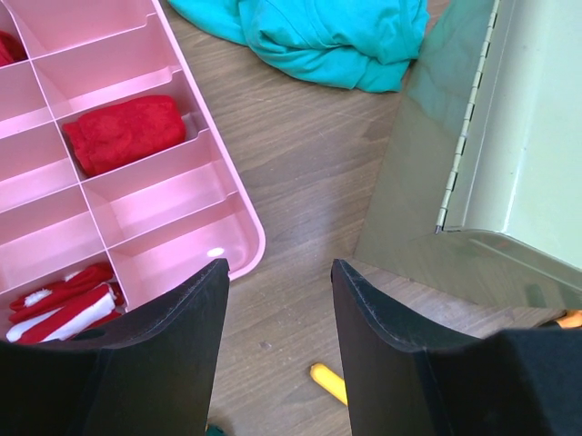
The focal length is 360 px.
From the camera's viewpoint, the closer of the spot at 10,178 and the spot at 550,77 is the spot at 550,77.
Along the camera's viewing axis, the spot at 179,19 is 0.398 m out.
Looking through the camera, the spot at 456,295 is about 0.378 m away.
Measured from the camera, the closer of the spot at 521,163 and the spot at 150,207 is the spot at 521,163.
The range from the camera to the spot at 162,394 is 0.076 m.
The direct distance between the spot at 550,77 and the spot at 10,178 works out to 0.445 m.
